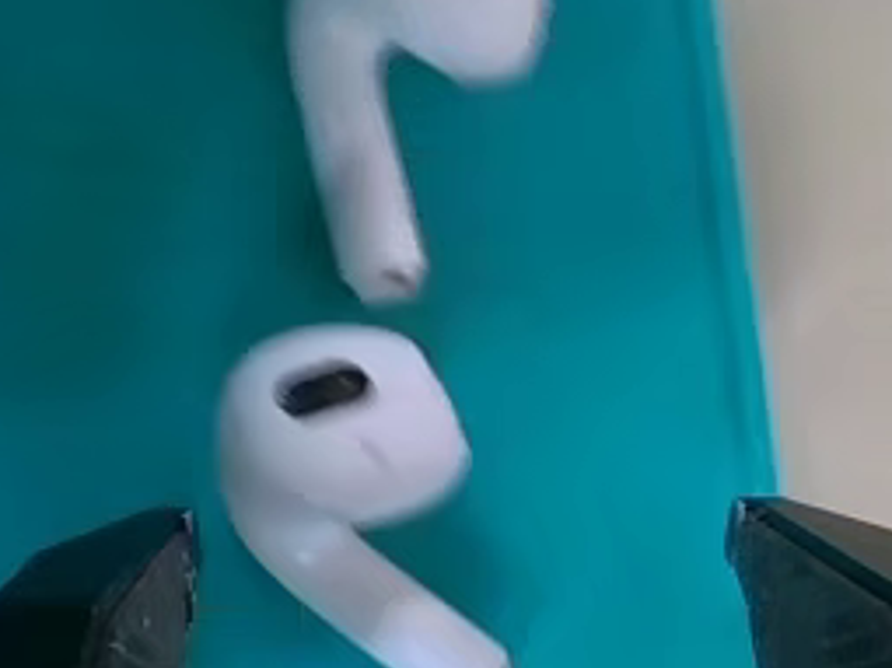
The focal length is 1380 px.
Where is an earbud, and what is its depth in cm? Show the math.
Pixel: (341, 435)
Endpoints: (318, 330), (383, 663)
Span in pixels = sqrt((383 - 318)^2 + (663 - 330)^2) = 339 px
Actual span: about 2.8 cm
Depth = focal length * actual span / span in pixels = 1380 * 2.8 / 339 = 11.4 cm
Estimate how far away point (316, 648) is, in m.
0.123
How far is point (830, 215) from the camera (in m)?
0.138
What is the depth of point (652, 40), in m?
0.135
